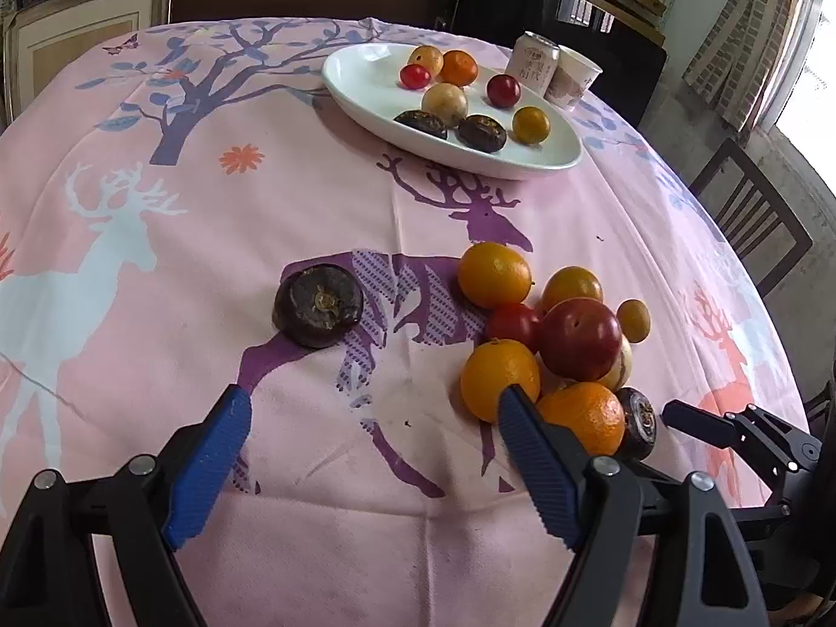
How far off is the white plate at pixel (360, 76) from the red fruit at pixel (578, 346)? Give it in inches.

12.6 in

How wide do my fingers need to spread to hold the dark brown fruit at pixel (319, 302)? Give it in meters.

0.041 m

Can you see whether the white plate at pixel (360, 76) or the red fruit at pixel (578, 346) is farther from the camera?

The white plate

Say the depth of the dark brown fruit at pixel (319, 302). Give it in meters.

0.163 m

